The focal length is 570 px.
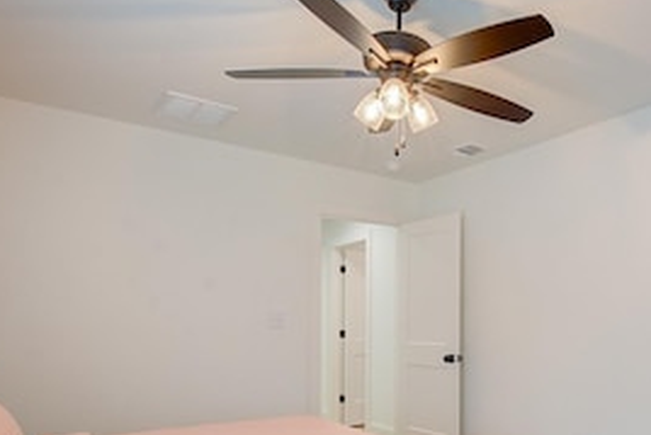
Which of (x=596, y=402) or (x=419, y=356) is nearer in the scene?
(x=596, y=402)

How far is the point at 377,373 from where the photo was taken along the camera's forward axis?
570 cm

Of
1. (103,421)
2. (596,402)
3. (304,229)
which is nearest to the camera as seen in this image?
(596,402)

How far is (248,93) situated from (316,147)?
2.99 ft

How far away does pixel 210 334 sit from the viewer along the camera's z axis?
4098 mm

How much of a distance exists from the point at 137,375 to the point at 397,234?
230 cm

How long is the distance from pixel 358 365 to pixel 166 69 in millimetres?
3865

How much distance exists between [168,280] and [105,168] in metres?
0.75

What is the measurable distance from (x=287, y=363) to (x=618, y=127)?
9.10 ft

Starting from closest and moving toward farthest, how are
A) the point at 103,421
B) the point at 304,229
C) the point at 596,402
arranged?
the point at 596,402
the point at 103,421
the point at 304,229

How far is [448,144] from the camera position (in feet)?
13.2

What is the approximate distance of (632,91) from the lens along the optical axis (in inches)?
114

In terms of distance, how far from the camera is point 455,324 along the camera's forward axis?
425cm

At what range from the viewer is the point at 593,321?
10.5 ft

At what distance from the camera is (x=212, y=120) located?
3.92 m

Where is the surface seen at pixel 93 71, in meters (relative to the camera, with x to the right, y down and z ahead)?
(-1.06, -0.65, 3.41)

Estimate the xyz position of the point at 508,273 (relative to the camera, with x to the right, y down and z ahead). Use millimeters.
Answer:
(1352, 409, 3957)

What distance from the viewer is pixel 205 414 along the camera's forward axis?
3961 millimetres

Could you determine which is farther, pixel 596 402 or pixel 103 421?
pixel 103 421

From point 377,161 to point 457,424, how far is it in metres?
2.10

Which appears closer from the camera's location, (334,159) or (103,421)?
(103,421)

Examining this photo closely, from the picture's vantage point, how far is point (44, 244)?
12.5 feet

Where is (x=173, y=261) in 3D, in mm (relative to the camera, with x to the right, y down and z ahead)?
(-911, 342, 4097)
